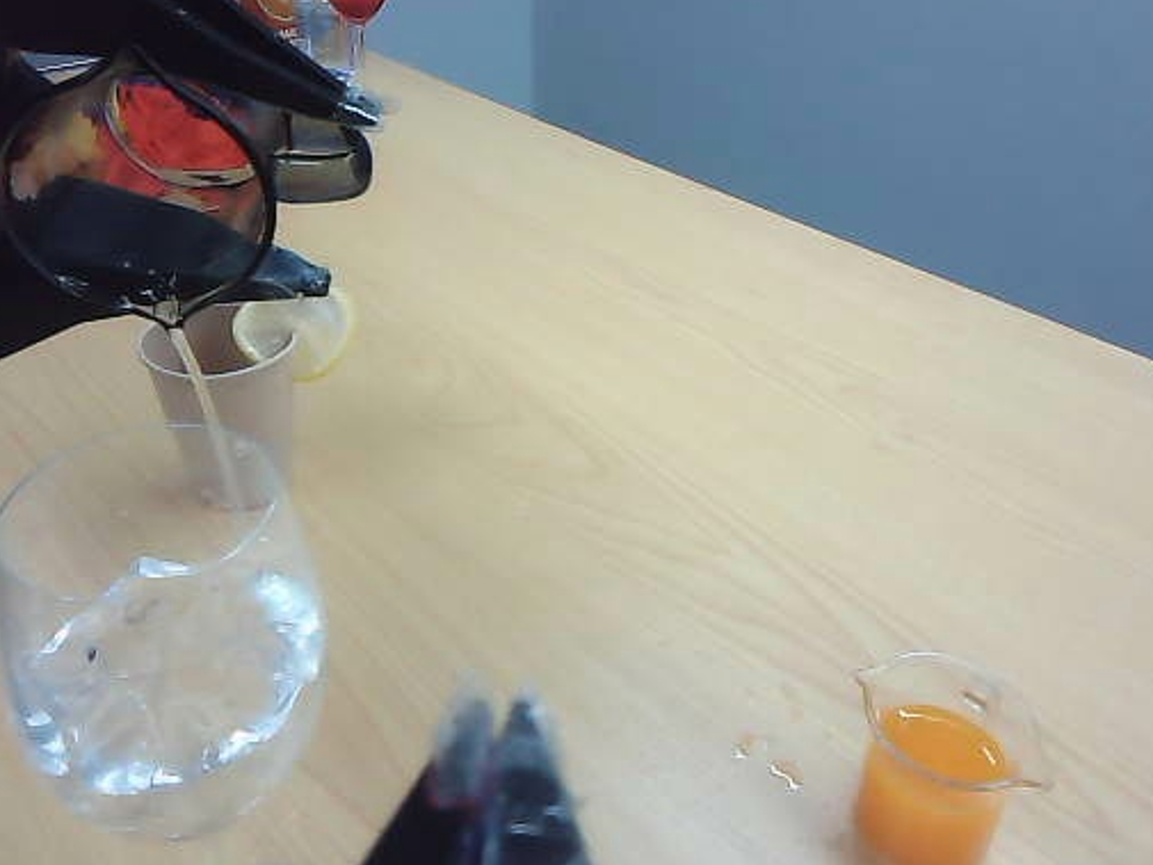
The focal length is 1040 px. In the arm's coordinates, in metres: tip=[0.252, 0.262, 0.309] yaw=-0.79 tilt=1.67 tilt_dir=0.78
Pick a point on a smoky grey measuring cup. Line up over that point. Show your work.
Smoky grey measuring cup: pixel (140, 195)
Where the gripper would land: below the image
Gap right in the image ~ -0.103 m
Gap up in the image ~ 0.166 m
Image right, in the arm's axes = (cos(yaw), sin(yaw)) = (cos(-0.79), sin(-0.79)) = (0.704, -0.710)
Image up, in the arm's axes = (-sin(yaw), cos(yaw)) = (0.710, 0.704)
Move = gap right * image right + gap up * image up = -0.103 * (0.704, -0.710) + 0.166 * (0.710, 0.704) = (0.045, 0.190) m
New position = tip + move = (0.252, 0.262) + (0.045, 0.190) = (0.297, 0.452) m
Length of the move = sqrt(0.045**2 + 0.190**2) = 0.195 m
Lined up already (within 0.02 m)? 0.195 >= 0.02, so no
